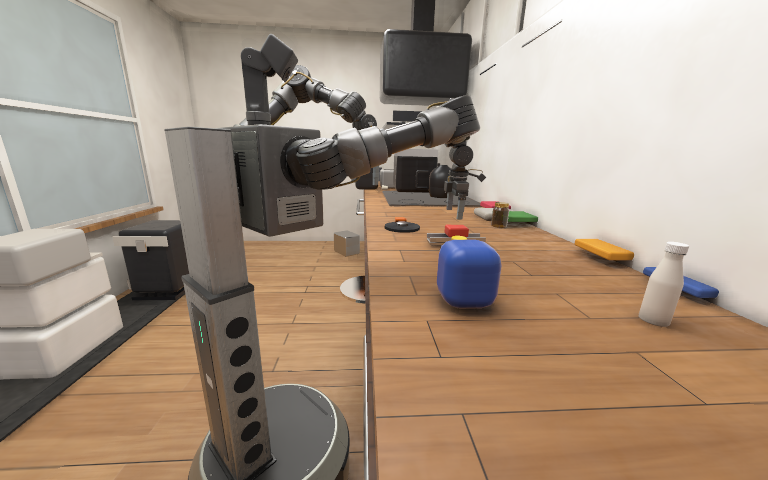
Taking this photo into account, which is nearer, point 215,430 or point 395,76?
point 215,430

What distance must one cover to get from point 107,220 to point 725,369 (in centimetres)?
349.6

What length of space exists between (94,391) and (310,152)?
1948 mm

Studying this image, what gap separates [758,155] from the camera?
0.667 meters

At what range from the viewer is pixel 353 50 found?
3.692m

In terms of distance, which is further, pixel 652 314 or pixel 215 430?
pixel 215 430

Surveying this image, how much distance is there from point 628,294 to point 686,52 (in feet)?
2.243

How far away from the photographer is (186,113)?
363.5cm

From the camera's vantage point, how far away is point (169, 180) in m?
3.321

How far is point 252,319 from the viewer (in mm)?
842

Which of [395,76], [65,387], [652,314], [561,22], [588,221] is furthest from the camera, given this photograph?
[395,76]

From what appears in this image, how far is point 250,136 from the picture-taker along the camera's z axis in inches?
27.81

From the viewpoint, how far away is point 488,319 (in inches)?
25.73

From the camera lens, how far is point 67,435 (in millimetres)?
1350

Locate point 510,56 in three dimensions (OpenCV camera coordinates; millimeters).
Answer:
(762, -1105, 1792)

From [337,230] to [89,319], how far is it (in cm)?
280.0

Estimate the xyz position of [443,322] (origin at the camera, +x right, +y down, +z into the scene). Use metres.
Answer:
(0.127, 0.177, 0.638)

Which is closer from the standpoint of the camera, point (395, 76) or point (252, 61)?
point (252, 61)

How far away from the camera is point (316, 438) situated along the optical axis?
109.1 centimetres

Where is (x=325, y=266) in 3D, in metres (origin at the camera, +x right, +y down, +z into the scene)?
(-0.668, 0.303, 3.399)

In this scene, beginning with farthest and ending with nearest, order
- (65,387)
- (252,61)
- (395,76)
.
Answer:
(395,76) > (65,387) > (252,61)

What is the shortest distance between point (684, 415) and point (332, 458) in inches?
39.78

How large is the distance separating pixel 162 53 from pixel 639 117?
4.225 meters
